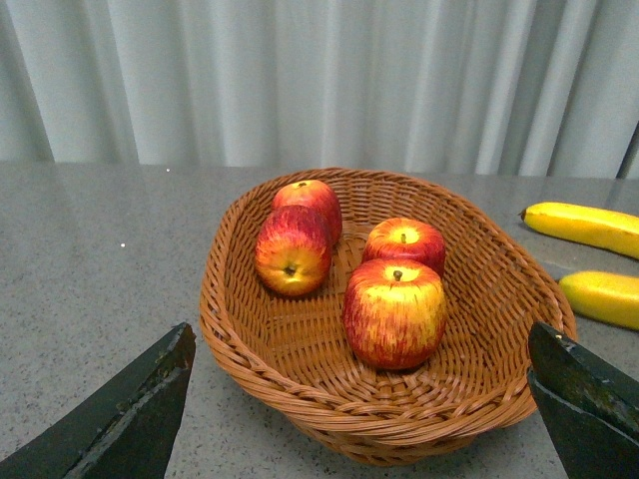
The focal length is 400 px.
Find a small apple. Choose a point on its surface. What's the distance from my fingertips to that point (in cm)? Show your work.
Where the fingertips would meet: pixel (354, 329), depth ≈ 10.2 cm
Small apple: pixel (312, 194), depth ≈ 36.8 cm
Ahead = object depth - fingertip depth = 36.8 - 10.2 = 26.6 cm
Right of the fingertips ≈ -1.5 cm
Down from the fingertips ≈ -6.9 cm
Distance = √(ahead² + right² + down²) = √(26.6² + (-1.5)² + (-6.9)²) = 27.5 cm
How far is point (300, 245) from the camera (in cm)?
30.9
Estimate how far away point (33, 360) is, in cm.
28.8
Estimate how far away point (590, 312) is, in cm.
33.2
